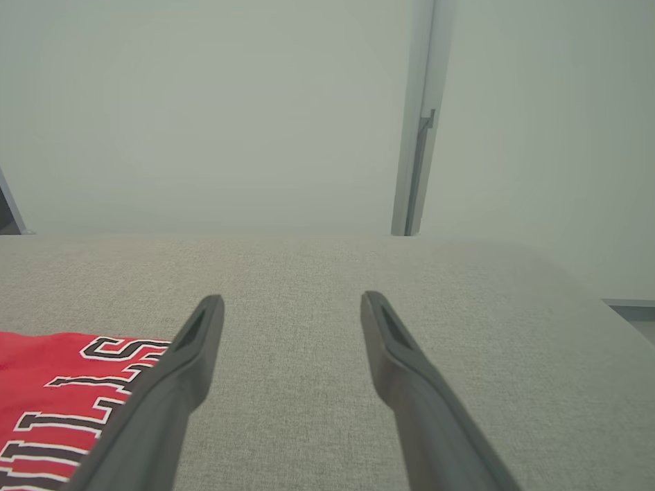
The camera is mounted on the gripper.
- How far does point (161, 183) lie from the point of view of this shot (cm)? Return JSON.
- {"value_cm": 77.7}
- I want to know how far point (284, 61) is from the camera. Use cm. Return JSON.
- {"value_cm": 67.5}
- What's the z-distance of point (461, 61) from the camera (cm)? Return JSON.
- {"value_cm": 67.6}
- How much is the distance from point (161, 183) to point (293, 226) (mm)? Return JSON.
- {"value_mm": 325}
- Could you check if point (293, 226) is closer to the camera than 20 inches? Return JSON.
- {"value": false}
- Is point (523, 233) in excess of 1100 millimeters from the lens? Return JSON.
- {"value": false}
